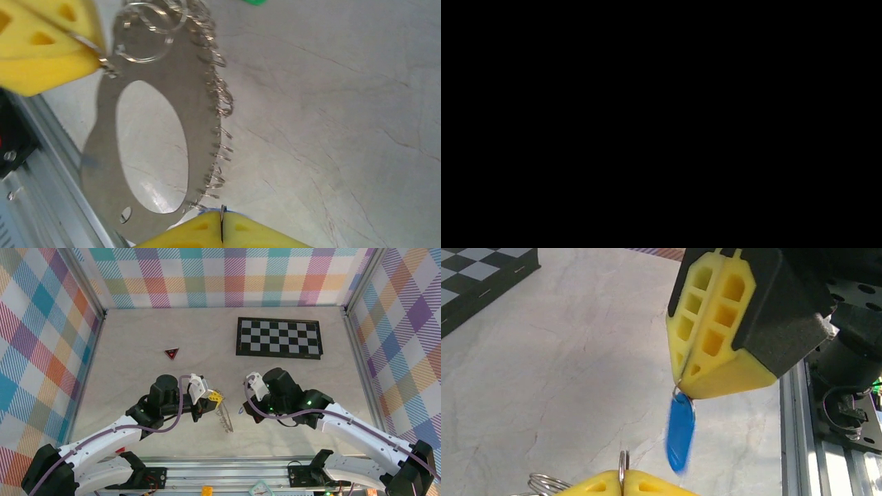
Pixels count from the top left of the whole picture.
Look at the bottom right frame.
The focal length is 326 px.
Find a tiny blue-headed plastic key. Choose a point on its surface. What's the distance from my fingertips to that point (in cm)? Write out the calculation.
Where the fingertips would meet: pixel (623, 489), depth ≈ 9.3 cm
Tiny blue-headed plastic key: pixel (679, 432), depth ≈ 15.2 cm
Forward = object depth - fingertip depth = 15.2 - 9.3 = 5.9 cm
Right of the fingertips ≈ 2.7 cm
Down from the fingertips ≈ -0.4 cm
Straight-line distance = sqrt(forward^2 + right^2 + down^2) = sqrt(5.9^2 + 2.7^2 + (-0.4)^2) = 6.5 cm
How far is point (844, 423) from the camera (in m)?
0.349
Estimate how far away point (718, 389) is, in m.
0.146
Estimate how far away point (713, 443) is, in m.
0.329
